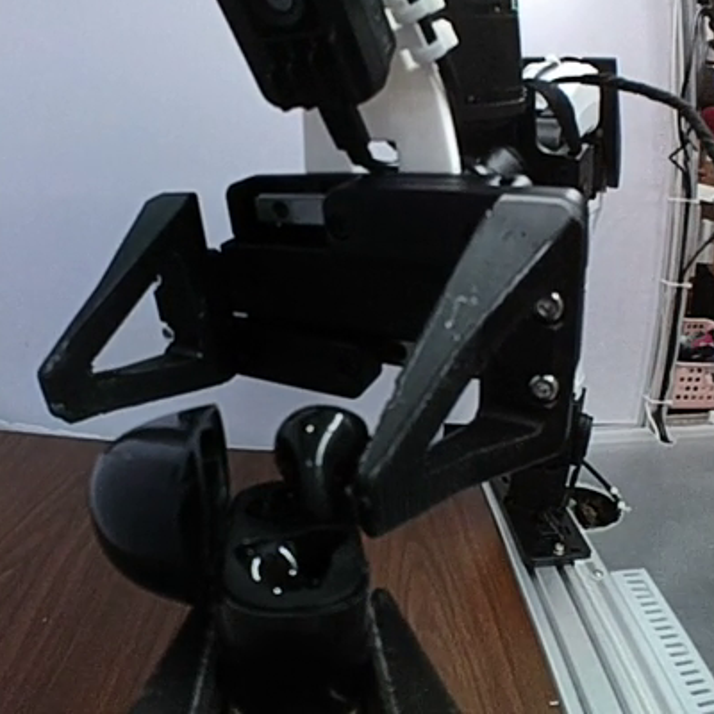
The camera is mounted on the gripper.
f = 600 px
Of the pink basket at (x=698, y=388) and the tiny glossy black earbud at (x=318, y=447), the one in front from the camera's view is the tiny glossy black earbud.
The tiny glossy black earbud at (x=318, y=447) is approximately 1.3 centimetres in width.
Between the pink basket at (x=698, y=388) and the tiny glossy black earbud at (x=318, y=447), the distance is 95.2 centimetres.
